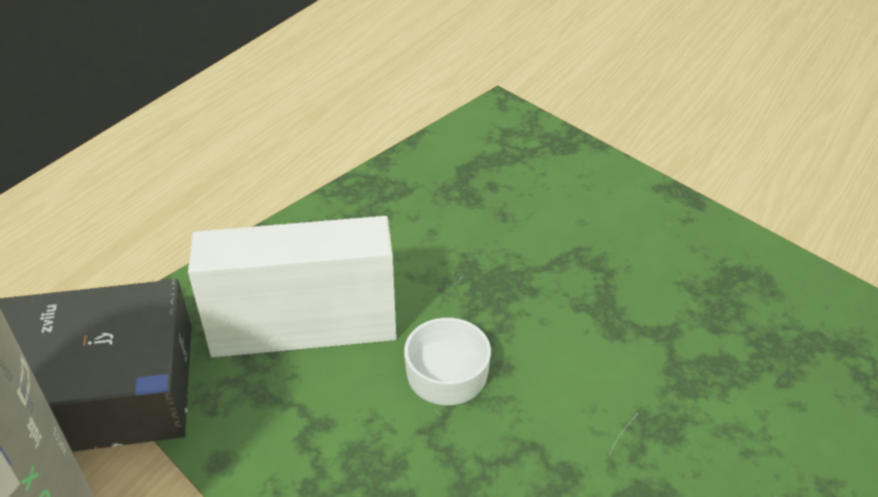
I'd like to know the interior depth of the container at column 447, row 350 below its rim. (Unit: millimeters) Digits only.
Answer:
12
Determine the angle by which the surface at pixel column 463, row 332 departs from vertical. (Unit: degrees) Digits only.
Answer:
2
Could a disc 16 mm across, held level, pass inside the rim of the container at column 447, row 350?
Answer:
yes
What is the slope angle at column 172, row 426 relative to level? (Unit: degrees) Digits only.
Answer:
90
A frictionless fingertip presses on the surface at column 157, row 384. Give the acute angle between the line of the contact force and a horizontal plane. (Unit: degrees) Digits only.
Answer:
88
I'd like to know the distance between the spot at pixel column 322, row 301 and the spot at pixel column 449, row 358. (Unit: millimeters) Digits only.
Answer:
56
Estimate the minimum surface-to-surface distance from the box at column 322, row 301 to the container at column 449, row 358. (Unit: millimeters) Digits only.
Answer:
10
